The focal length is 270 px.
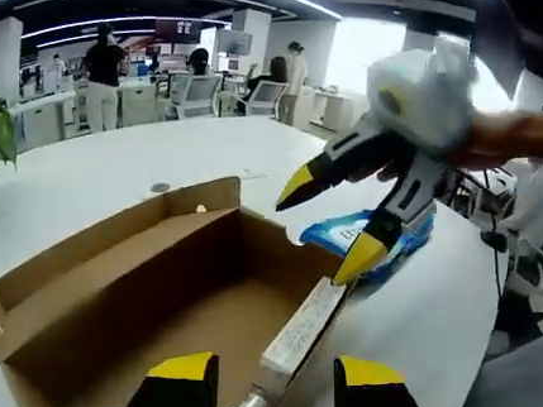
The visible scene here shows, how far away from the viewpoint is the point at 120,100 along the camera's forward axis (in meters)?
2.38

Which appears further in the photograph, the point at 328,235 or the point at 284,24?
the point at 284,24

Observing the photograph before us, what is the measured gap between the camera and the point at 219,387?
0.19m

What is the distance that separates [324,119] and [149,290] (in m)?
4.56

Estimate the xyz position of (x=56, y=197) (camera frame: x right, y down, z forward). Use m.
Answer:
(-0.451, -0.028, 0.426)

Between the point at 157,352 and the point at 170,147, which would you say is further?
the point at 170,147

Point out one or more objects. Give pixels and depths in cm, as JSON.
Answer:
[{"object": "table", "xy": [75, 177], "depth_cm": 50.8}, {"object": "blue wipes pack", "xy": [336, 233], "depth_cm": 38.2}]

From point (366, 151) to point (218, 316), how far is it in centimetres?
22.6

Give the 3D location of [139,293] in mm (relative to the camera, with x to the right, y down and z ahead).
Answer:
(-119, 78, 208)

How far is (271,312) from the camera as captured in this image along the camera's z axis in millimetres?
281

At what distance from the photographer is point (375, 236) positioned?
180mm

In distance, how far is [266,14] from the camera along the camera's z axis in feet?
15.23

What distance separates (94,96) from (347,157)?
2.70 metres

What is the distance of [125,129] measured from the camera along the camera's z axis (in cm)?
86.5

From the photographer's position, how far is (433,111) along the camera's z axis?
149mm

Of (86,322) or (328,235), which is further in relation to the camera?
(328,235)

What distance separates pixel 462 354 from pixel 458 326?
5.1 centimetres

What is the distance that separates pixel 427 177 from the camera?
17.6 centimetres
